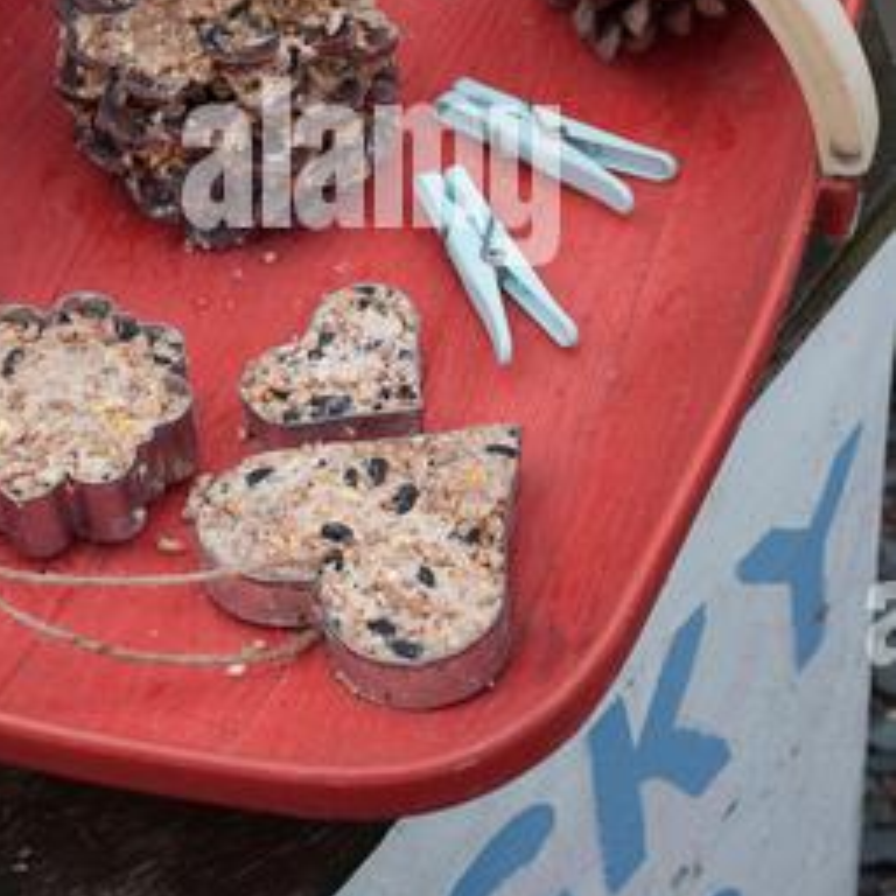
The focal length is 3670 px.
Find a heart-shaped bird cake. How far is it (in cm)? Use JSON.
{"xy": [376, 554], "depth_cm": 105.2}
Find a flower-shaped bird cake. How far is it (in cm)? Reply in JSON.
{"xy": [61, 421], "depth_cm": 109.6}
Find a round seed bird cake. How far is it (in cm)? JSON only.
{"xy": [225, 36], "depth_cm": 117.7}
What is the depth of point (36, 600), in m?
1.067
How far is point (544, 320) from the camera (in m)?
1.157
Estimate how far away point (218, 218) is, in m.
1.190
